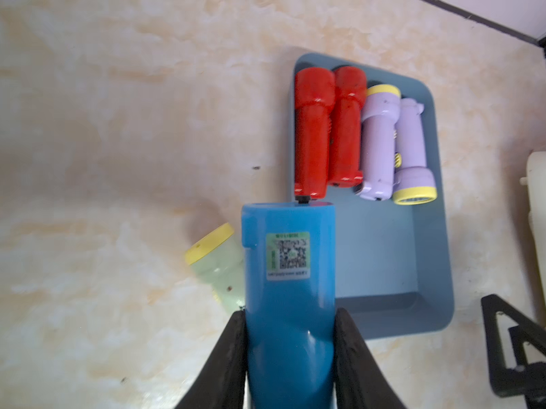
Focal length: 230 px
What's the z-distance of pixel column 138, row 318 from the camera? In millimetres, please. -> 203 mm
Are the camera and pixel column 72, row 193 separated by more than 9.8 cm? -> yes
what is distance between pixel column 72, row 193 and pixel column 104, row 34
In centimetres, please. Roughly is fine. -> 14 cm
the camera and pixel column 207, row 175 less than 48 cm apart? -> yes
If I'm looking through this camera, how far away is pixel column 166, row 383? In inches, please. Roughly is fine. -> 8 in
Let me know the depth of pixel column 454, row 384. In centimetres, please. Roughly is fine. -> 27 cm
